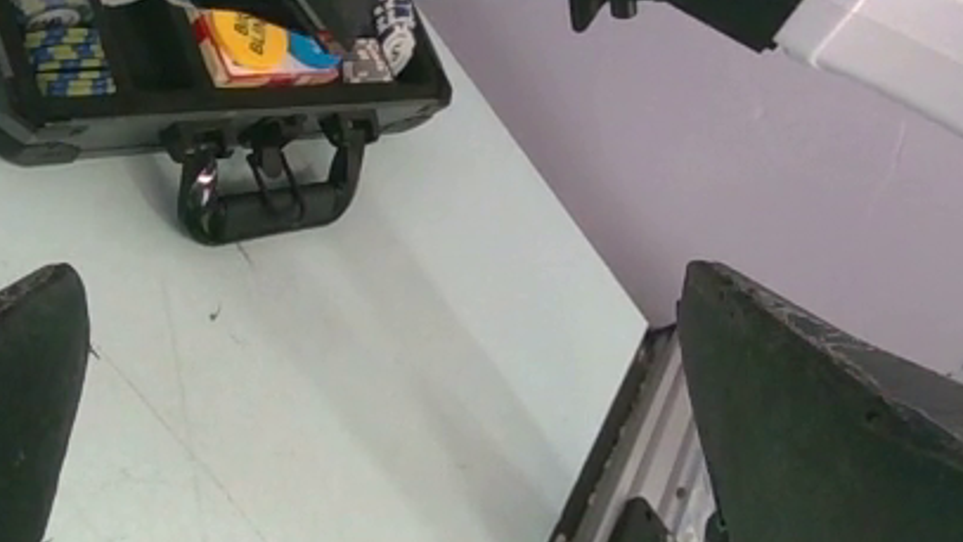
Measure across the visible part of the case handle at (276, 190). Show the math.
Real span ≈ 5.6 cm
Endpoints: (264, 139), (286, 233)
Span in the image = sqrt((286 - 264)^2 + (233 - 139)^2) = 97 px
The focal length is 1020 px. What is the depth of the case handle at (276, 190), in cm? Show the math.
Depth = focal length * real span / span in the image = 1020 * 5.6 / 97 = 58.9 cm
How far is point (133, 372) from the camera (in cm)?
49.3
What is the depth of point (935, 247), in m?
0.76
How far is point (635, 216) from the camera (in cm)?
87.0
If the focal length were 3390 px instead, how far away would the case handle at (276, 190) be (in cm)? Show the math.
Depth = focal length * real span / span in the image = 3390 * 5.6 / 97 = 195.7 cm
